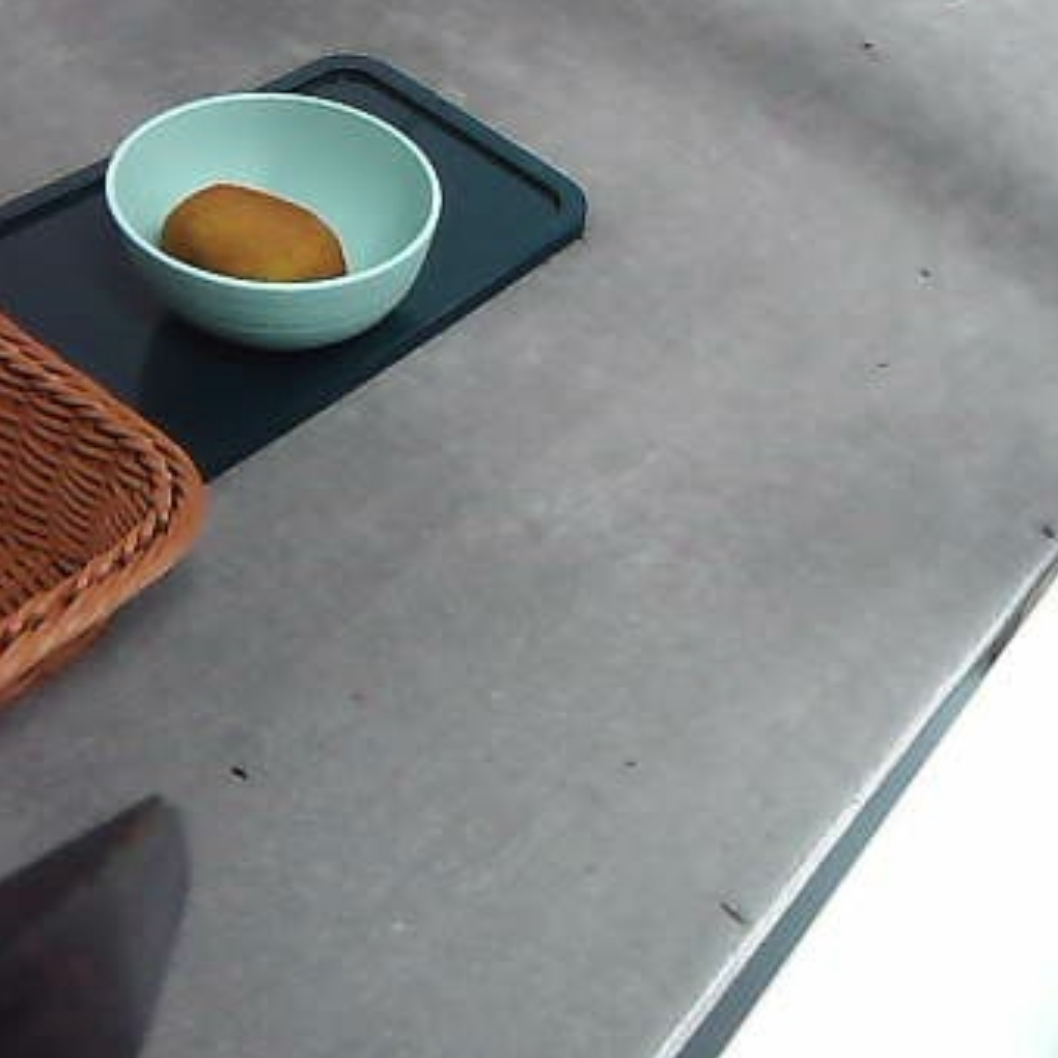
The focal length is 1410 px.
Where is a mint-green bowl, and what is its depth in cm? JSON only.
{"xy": [334, 160], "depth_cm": 58.5}
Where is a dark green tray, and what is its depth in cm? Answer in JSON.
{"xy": [45, 253], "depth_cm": 57.1}
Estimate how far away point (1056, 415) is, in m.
0.620
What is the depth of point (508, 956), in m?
0.413
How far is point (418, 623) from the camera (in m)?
0.486
